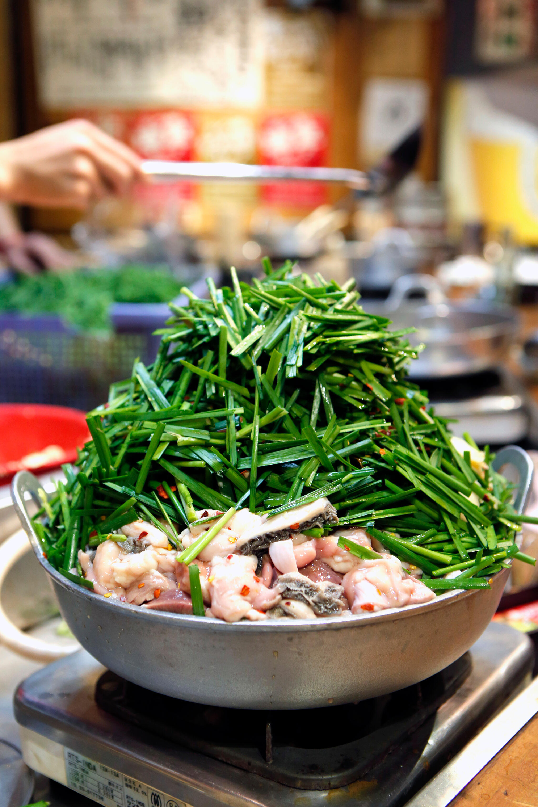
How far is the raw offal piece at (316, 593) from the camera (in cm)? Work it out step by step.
Opposite edges: (277, 585), (347, 605)
Real size ≈ 4.2 cm
Size in pixels = √((347 - 277)² + (605 - 585)²) = 73 px
Focal length ≈ 1810 px
Depth = focal length · real size / size in pixels = 1810 · 4.2 / 73 = 104.1 cm
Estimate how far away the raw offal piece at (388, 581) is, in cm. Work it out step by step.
Opposite edges: (350, 609), (435, 594)
Real size ≈ 4.9 cm
Size in pixels = √((435 - 350)² + (609 - 594)²) = 86 px
Depth = focal length · real size / size in pixels = 1810 · 4.9 / 86 = 103.1 cm
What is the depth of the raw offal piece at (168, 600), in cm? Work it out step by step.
Opposite edges: (144, 603), (193, 611)
Real size ≈ 2.8 cm
Size in pixels = √((193 - 144)² + (611 - 603)²) = 50 px
Depth = focal length · real size / size in pixels = 1810 · 2.8 / 50 = 101.4 cm
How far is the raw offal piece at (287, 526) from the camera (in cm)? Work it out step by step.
Opposite edges: (236, 548), (335, 508)
Real size ≈ 6.3 cm
Size in pixels = √((335 - 236)² + (548 - 508)²) = 107 px
Depth = focal length · real size / size in pixels = 1810 · 6.3 / 107 = 106.6 cm
